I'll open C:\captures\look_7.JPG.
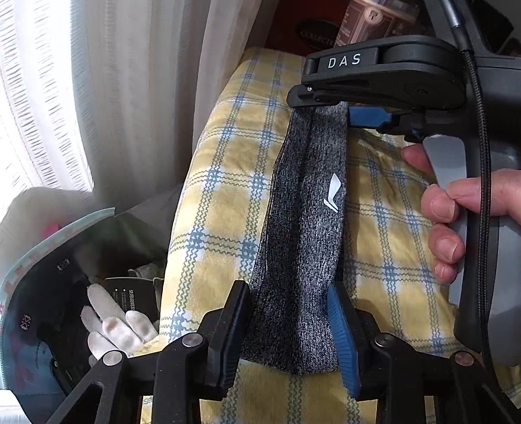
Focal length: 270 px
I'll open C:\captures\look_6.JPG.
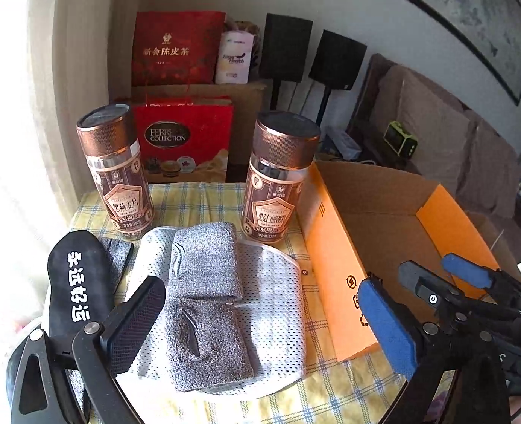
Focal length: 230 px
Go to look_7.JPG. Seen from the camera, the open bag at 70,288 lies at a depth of 0.325 m.
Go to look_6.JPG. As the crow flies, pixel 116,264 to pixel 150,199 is 0.089 m.
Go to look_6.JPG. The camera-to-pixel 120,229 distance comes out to 0.254 m.
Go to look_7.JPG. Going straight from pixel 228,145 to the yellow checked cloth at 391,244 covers 0.130 m.
